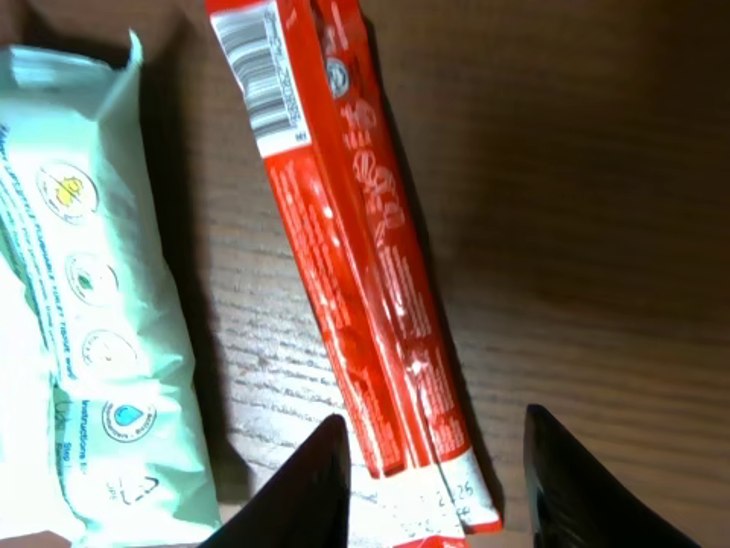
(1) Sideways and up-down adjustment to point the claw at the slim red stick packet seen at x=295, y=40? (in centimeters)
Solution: left: 2.9 and up: 7.3
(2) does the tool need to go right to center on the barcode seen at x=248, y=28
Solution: no
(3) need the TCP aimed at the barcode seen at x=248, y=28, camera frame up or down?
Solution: up
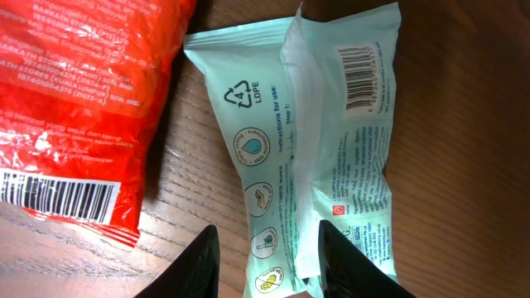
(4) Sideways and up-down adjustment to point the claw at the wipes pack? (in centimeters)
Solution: right: 1.5 and up: 5.3
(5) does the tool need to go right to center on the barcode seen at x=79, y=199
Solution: no
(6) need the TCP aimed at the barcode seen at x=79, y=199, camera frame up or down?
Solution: up
